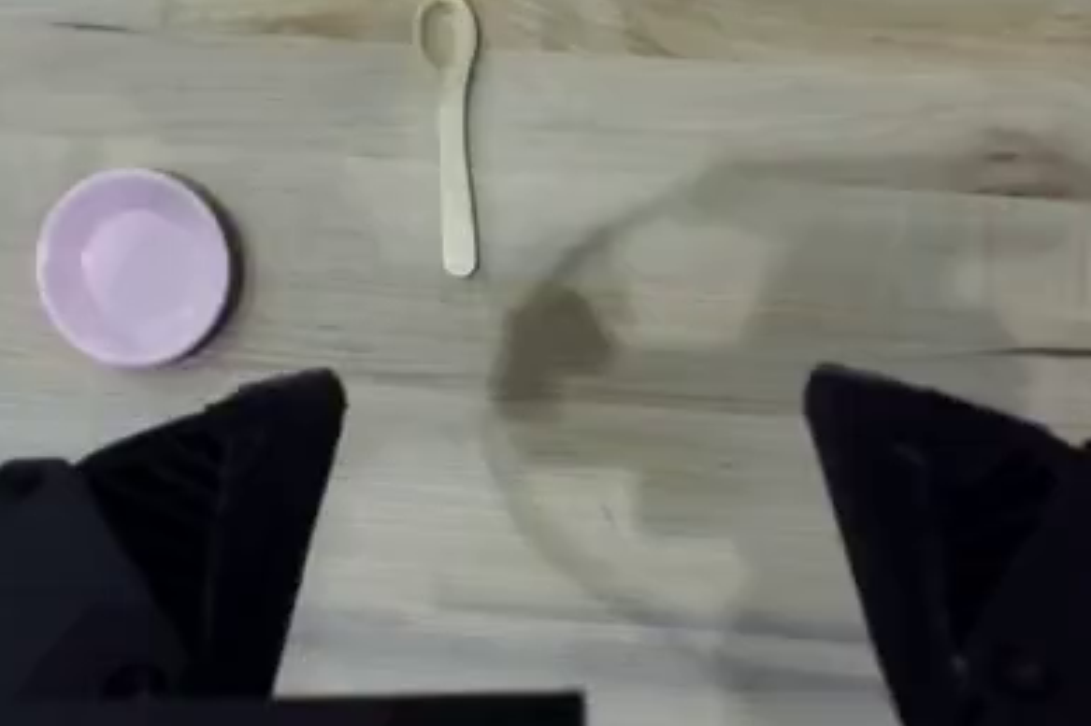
Prompt: The small round pink plate seen at (136, 267) — how wide is it in reality, in cm? Leave out the unit.
Response: 8.3

Prompt: Judging from the image, how far is the small round pink plate seen at (136, 267) from the spoon seen at (455, 127), in cm? Leave out the unit.
Response: 14.1

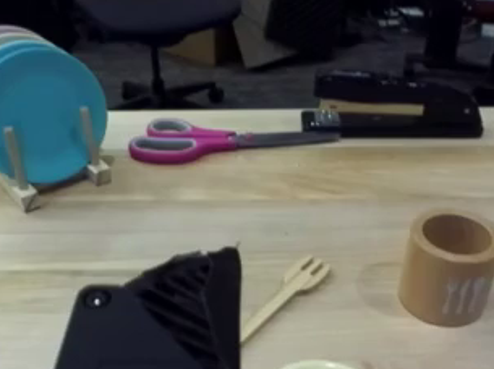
Prompt: The brown cylindrical container seen at (452, 266) — how wide is it in reality, in cm? Leave out the unit.
Response: 5.5

Prompt: Judging from the image, how far is the brown cylindrical container seen at (452, 266) from the black stapler seen at (397, 102), in cm? Leave out the unit.
Response: 27.1

